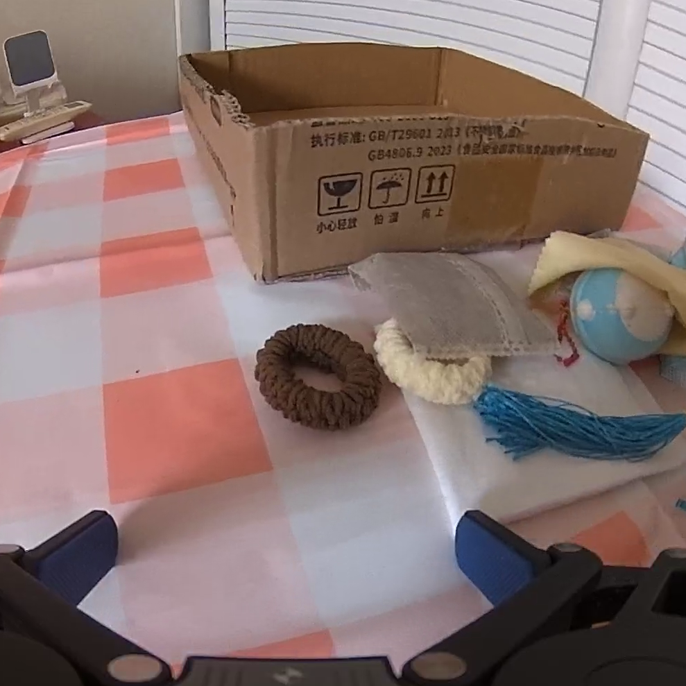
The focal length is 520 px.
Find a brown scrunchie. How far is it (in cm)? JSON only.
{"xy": [318, 345], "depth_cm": 19.0}
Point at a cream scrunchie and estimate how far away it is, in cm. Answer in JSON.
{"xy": [433, 380], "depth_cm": 17.0}
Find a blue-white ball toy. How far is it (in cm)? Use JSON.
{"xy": [622, 320], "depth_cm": 17.3}
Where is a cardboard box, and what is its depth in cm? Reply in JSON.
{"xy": [340, 155], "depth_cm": 19.4}
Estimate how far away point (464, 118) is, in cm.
19.6
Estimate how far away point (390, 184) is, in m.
0.21
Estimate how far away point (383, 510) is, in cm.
15.7
